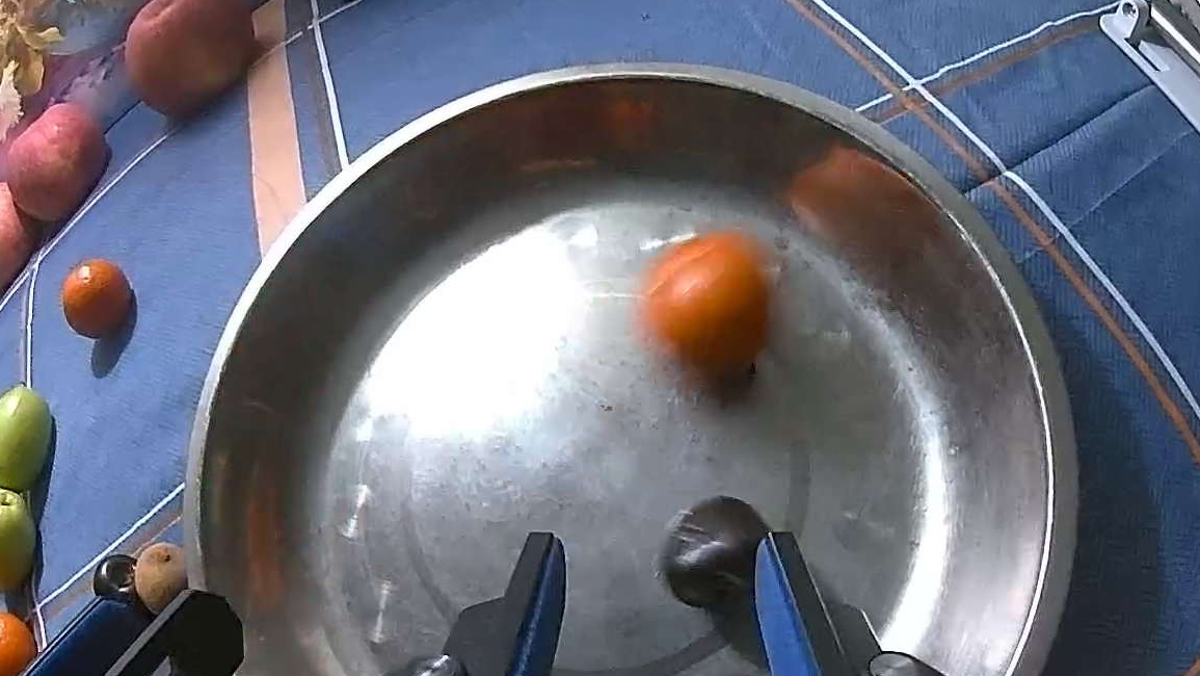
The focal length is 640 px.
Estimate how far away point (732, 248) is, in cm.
15.7
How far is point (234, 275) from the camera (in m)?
0.210
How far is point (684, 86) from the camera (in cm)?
17.0
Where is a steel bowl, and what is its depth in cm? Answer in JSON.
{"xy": [989, 317], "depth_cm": 13.9}
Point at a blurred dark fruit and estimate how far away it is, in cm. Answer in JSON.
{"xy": [711, 551], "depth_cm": 14.4}
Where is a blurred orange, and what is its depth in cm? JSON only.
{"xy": [708, 310], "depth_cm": 15.2}
